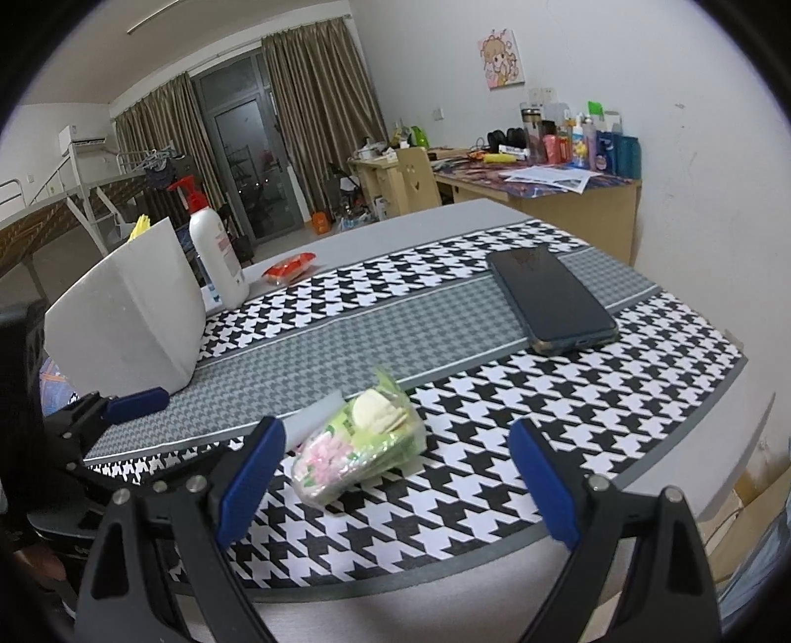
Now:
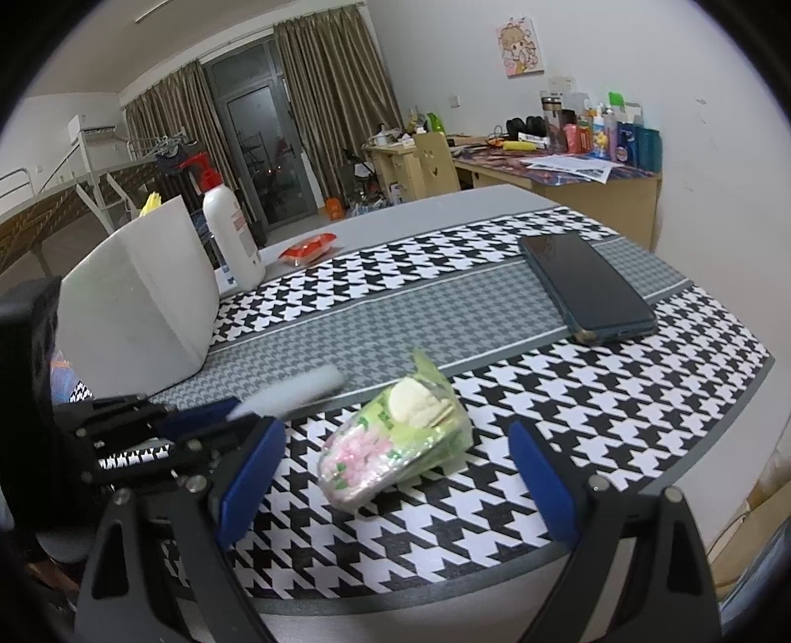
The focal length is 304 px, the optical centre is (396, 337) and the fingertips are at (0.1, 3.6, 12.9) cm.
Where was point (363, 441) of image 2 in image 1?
[329, 446]
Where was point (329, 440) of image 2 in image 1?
[302, 446]
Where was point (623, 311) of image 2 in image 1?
[583, 321]
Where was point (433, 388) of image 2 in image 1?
[393, 398]
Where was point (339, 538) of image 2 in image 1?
[311, 533]
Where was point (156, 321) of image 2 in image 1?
[147, 340]
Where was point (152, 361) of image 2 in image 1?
[144, 376]
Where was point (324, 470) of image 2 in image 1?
[297, 472]
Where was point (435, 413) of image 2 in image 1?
[391, 420]
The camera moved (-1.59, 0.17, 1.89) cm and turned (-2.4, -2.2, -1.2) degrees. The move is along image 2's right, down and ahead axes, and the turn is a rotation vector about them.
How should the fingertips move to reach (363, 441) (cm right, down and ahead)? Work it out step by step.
Same point in image 1: (329, 446)
Lens distortion: too large to triangulate
Depth: about 14.3 cm
Right of the camera: about -1.6 cm
Down from the camera: about 5.1 cm
Offset = (right, down, depth) - fingertips = (-1.6, 5.1, 14.3) - (0.1, 3.6, 12.9) = (-1.7, 1.5, 1.4) cm
If I closed now, would that point be between the fingertips? maybe
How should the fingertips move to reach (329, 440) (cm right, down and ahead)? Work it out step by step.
Same point in image 1: (302, 446)
Lens distortion: too large to triangulate
Depth: about 15.6 cm
Right of the camera: about -3.6 cm
Down from the camera: about 5.6 cm
Offset = (right, down, depth) - fingertips = (-3.6, 5.6, 15.6) - (0.1, 3.6, 12.9) = (-3.7, 2.0, 2.7) cm
If I closed now, would that point be between the fingertips? no
